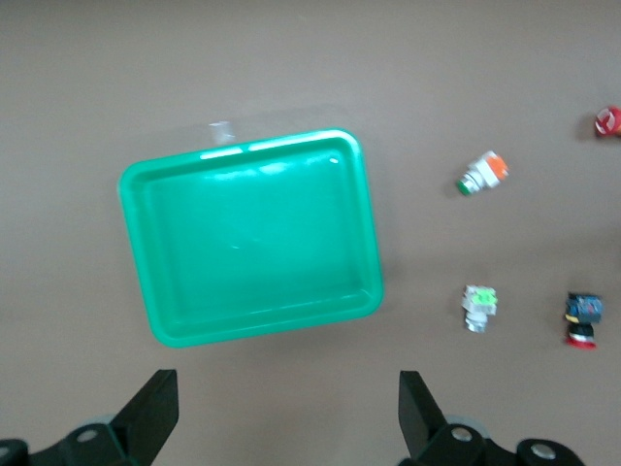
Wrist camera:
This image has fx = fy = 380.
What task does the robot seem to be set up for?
Probably putting the small toys into the tray
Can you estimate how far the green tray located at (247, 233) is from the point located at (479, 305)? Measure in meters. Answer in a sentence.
The distance of the point located at (479, 305) from the green tray located at (247, 233) is about 0.347 m.
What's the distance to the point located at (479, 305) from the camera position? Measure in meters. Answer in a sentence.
The estimated depth of the point located at (479, 305) from the camera is 0.535 m.
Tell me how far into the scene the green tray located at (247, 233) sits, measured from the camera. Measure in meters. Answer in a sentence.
The green tray located at (247, 233) appears at a camera distance of 0.540 m.
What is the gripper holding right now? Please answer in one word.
Nothing
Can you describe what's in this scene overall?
A shiny green rectangular tray with rounded corners lies empty on a plain greyish-beige surface. To its right are a few small, colourful toy-like objects, including one that is partly cut off at the edge of the photo. Two black gripper fingers reach in from the bottom.
